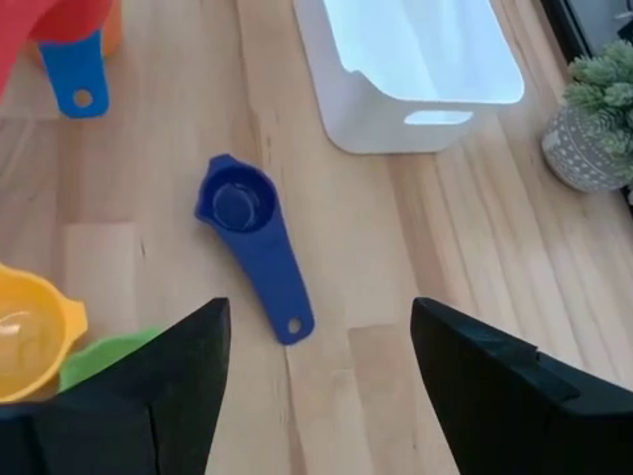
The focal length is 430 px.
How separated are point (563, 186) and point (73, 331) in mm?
455

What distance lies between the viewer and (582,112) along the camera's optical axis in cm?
39.9

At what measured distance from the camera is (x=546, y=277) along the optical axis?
0.396 metres

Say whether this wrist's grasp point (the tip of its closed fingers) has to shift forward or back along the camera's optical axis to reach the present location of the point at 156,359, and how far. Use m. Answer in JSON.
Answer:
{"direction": "back", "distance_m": 0.041}

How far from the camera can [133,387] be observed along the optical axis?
0.196 ft

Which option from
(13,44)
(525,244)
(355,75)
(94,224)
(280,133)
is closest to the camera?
(13,44)

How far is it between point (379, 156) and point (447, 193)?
0.233ft

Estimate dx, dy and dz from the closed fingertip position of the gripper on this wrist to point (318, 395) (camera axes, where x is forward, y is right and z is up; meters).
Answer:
(0.177, -0.002, -0.087)

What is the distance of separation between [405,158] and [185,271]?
0.217 m

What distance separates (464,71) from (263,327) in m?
0.285

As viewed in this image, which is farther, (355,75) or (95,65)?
(355,75)

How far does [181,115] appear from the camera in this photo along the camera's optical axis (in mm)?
322

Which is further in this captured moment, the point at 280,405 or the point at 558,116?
the point at 558,116

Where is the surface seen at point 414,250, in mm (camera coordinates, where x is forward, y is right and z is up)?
(355, 80, -10)

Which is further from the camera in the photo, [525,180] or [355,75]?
[525,180]

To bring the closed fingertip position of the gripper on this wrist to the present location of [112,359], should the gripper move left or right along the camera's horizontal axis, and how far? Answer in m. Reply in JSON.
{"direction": "left", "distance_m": 0.116}

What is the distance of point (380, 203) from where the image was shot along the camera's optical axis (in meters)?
0.359

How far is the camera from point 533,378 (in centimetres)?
6.7

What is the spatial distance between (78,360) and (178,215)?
115 millimetres

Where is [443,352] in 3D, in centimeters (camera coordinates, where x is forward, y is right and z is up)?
(9.1, 2.6, -2.4)

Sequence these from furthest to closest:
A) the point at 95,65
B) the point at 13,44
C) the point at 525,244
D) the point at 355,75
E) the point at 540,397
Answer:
1. the point at 525,244
2. the point at 355,75
3. the point at 95,65
4. the point at 13,44
5. the point at 540,397

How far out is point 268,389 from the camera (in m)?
0.276

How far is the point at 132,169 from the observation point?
29.3cm

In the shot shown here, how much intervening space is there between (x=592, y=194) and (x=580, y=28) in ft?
0.713

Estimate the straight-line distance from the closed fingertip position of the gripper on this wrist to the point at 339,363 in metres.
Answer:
0.202

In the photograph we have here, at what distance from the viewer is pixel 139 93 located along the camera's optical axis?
315 millimetres

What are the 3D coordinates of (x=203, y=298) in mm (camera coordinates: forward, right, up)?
(280, -75, -41)
